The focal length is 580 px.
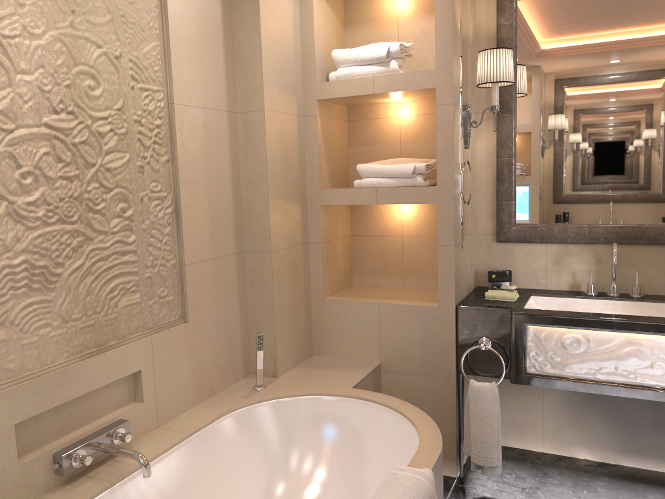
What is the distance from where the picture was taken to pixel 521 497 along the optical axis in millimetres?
2609

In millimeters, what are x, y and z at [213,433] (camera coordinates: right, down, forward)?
(-465, 720, 2261)

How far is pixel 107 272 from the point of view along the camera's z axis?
201 cm

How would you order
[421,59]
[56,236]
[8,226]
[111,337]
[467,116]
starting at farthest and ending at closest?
1. [421,59]
2. [467,116]
3. [111,337]
4. [56,236]
5. [8,226]

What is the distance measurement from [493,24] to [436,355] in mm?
1690

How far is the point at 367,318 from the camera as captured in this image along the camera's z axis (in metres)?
2.89

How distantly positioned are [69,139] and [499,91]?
2.05 meters

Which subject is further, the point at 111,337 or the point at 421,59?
the point at 421,59

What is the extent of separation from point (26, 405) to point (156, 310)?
2.01 feet

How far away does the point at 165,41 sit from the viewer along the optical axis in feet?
7.31

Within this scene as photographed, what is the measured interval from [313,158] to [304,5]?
0.74 meters

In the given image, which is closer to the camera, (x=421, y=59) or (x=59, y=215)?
(x=59, y=215)

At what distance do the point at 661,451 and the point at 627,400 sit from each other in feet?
0.92

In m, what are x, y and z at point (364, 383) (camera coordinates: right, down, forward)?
(0.15, 0.63, 2.70)

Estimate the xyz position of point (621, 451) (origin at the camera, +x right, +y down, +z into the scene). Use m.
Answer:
(1.43, 1.00, 2.85)

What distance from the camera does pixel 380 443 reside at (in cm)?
235

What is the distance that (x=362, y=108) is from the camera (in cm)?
316

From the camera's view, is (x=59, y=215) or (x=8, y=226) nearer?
(x=8, y=226)

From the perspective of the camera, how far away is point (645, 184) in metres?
2.71

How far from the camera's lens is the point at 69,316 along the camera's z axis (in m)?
1.87

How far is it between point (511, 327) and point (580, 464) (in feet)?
3.01

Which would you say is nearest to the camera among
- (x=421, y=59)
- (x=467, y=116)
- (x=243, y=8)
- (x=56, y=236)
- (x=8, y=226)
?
(x=8, y=226)

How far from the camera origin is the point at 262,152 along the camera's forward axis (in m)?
2.60
